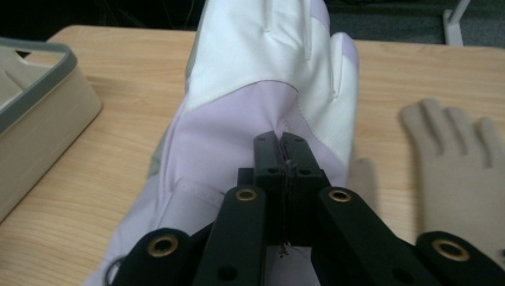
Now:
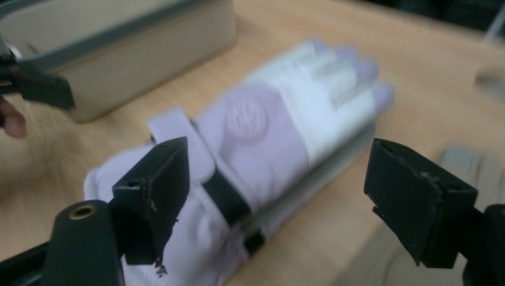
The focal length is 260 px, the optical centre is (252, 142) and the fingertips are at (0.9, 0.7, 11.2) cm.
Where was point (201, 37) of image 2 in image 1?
[63, 118]
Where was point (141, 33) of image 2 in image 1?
out of view
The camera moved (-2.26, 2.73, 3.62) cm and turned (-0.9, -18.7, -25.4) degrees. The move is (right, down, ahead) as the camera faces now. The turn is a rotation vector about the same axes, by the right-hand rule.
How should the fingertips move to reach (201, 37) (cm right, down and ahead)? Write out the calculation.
In image 1: (63, 118)
Lens distortion: small
Corrected for the turn = (63, 118) rotated by (0.9, 18.7, 25.4) degrees = (192, 67)
Shift in y = 67 − 37 = 30 px
Pixels from centre = 67 − 142 = -75 px
Depth = (focal length × move down − pixels from centre × move ahead) / shift = (260 × 2.73 − (-75) × 3.62) / 30 = (709.8 − (-271.5)) / 30 = 981.3 / 30 = 32.7 cm
Right of the camera = (x − centre x) × depth / focal length = (201 − 252) × 32.7 / 260 = -6.4 cm
Down from the camera = (y − centre y) × depth / focal length = (37 − 142) × 32.7 / 260 = -13.2 cm
Offset = (right, down, depth) − fingertips = (-6.4, -13.2, 32.7) − (0.9, 0.7, 11.2) = (-7.3, -13.9, 21.5) cm
If I closed now, would that point be between the fingertips? no
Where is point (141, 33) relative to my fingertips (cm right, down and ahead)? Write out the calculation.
In image 1: out of view, so can't triangulate
Estimated depth ≈ 27.4 cm
Right of the camera ≈ -11.8 cm
Down from the camera ≈ -11.6 cm
Offset = (right, down, depth) − fingertips = (-11.8, -11.6, 27.4) − (0.9, 0.7, 11.2) = (-12.7, -12.3, 16.2) cm
If I closed now, would that point be between the fingertips? no
